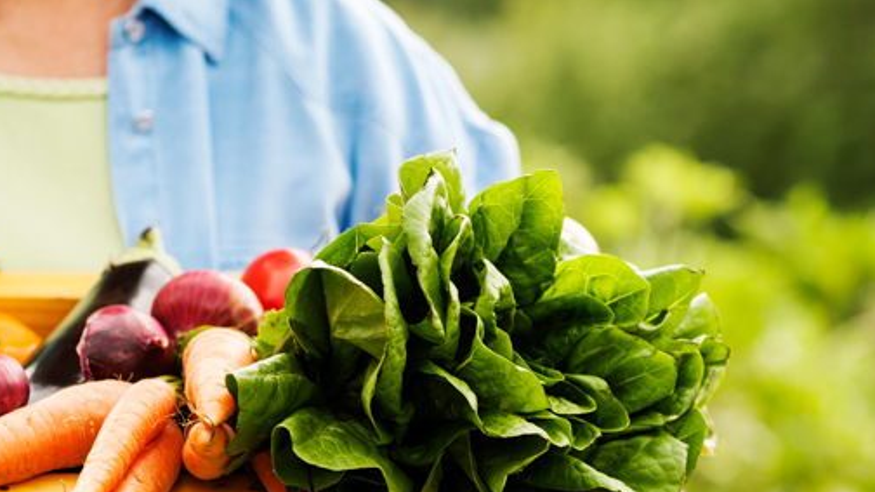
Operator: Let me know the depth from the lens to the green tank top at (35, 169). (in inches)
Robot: about 41.6 in
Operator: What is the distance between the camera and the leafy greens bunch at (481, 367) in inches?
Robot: about 28.3 in
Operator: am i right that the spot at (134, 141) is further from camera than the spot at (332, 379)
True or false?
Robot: true
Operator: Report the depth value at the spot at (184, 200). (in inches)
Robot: about 42.1 in
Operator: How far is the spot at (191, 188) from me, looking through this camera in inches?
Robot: about 42.1 in
